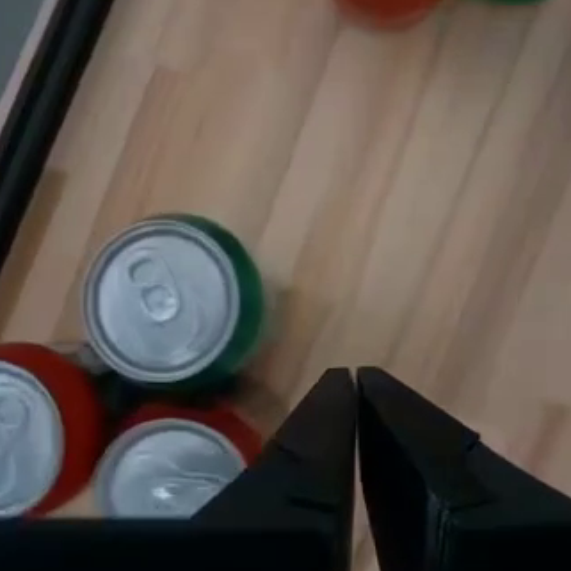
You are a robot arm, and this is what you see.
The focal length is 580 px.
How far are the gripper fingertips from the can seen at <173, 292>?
Approx. 9.7 cm

